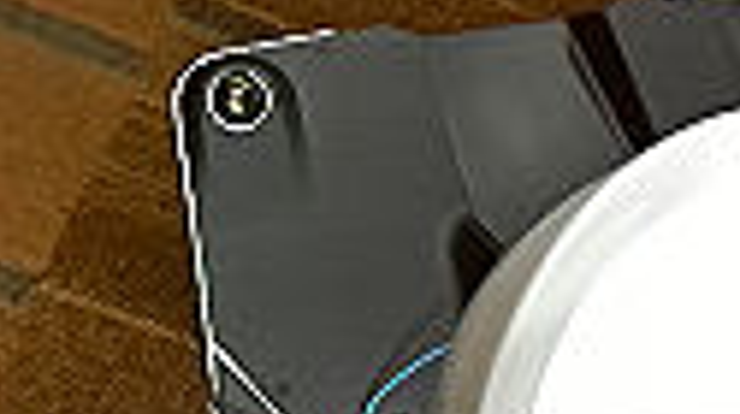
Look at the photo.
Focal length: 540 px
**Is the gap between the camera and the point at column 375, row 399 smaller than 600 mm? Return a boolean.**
true

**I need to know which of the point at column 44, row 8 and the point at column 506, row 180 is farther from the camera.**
the point at column 44, row 8

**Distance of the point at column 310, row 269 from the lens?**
434 mm

